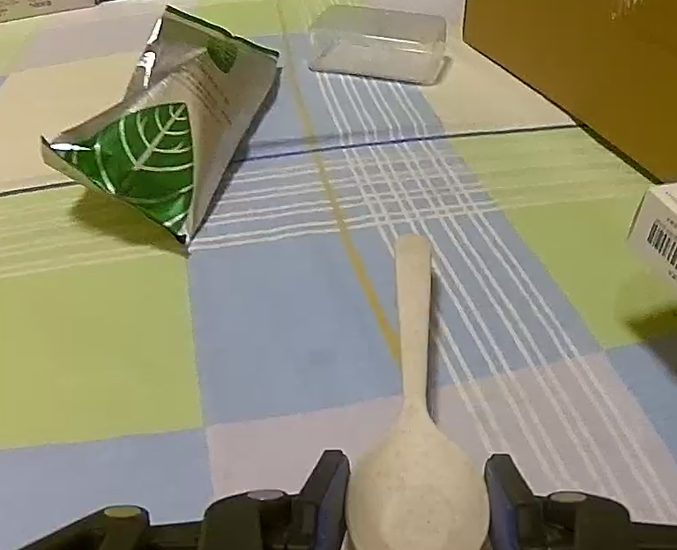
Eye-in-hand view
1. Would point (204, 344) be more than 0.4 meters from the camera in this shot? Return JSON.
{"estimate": false}
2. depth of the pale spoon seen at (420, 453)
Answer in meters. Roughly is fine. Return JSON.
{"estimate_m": 0.16}
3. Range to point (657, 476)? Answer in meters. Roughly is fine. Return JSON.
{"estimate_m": 0.18}
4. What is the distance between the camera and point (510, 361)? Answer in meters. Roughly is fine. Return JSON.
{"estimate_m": 0.23}
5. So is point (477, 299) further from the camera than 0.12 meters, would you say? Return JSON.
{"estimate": true}
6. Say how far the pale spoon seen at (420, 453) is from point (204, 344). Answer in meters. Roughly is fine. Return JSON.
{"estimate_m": 0.10}
